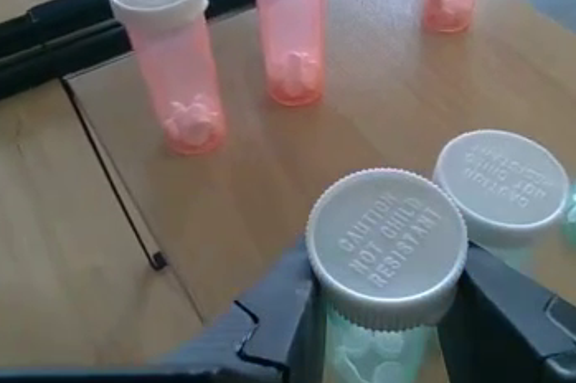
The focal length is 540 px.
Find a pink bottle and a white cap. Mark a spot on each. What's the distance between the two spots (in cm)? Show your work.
Pink bottle: pixel (159, 2), depth ~ 15.2 cm
White cap: pixel (385, 226), depth ~ 9.1 cm
Gap across the image ~ 8.1 cm
Depth gap = 15.2 - 9.1 = 6.1 cm
Total distance = sqrt(gap across the image**2 + depth gap**2) = sqrt(8.1**2 + 6.1**2) = 10.1 cm
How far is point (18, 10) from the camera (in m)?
0.50
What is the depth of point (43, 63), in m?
0.43
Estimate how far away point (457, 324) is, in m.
0.09
